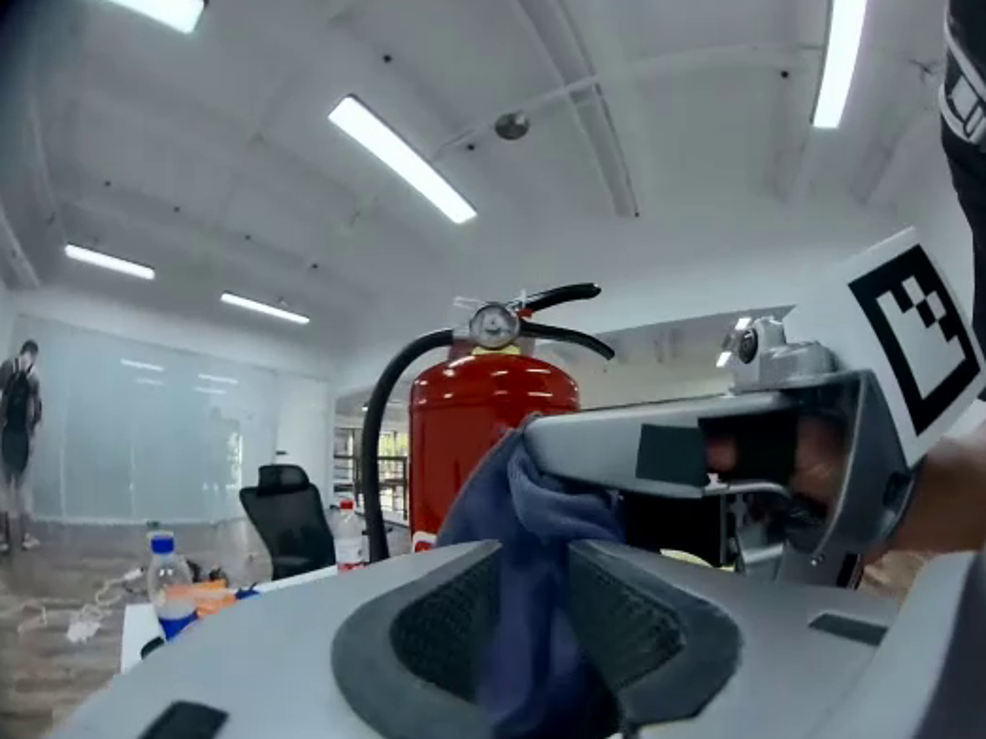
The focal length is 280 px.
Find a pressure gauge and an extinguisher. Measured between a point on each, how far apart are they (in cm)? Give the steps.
Pressure gauge: at (494, 325), depth ≈ 19.7 cm
Extinguisher: at (491, 385), depth ≈ 16.1 cm
Difference in the image plane ≈ 4.6 cm
Depth difference = 19.7 − 16.1 = 3.6 cm
Straight-line distance = √(difference in the image plane² + depth difference²) = √(4.6² + 3.6²) = 5.8 cm
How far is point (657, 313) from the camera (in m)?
2.513
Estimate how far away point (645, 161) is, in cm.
200.5
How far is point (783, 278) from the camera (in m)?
2.017
